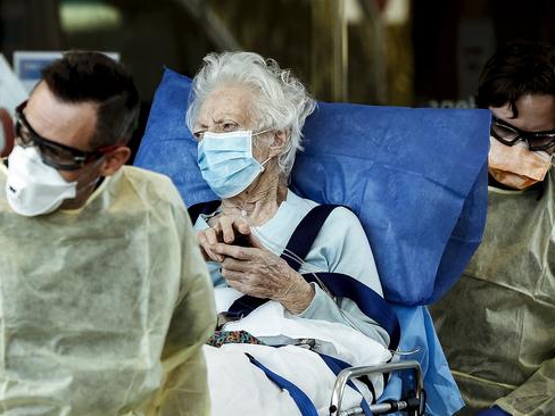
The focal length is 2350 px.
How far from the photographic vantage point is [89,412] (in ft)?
15.3

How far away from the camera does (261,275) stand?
6.49 metres

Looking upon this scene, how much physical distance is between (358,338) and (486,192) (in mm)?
712

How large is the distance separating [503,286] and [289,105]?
90 cm

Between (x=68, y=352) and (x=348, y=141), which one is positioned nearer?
(x=68, y=352)

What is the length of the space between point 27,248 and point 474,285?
3.17 meters

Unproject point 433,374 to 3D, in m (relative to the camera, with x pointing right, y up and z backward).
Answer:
(0.46, -0.49, -6.96)

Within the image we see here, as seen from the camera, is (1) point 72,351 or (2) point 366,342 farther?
(2) point 366,342

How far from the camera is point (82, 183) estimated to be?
15.3 ft

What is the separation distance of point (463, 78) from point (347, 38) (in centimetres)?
75

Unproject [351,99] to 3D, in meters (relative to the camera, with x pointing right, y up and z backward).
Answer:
(0.35, 0.50, -10.92)

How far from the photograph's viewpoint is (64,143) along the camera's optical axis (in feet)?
14.9

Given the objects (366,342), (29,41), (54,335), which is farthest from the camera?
(29,41)

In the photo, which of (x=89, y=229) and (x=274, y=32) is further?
(x=274, y=32)

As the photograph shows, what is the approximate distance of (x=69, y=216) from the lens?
4686 mm

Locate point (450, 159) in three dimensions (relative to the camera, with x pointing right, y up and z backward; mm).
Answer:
(518, 144, -7030)

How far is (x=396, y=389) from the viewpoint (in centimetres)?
668

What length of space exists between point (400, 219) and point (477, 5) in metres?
3.45

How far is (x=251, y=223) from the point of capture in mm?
7072

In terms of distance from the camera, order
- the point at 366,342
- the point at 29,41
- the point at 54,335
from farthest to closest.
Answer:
the point at 29,41 → the point at 366,342 → the point at 54,335

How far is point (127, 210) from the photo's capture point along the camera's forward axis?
4.82 metres

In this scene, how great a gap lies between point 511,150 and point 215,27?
3.52m

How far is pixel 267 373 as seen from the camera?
6045 millimetres
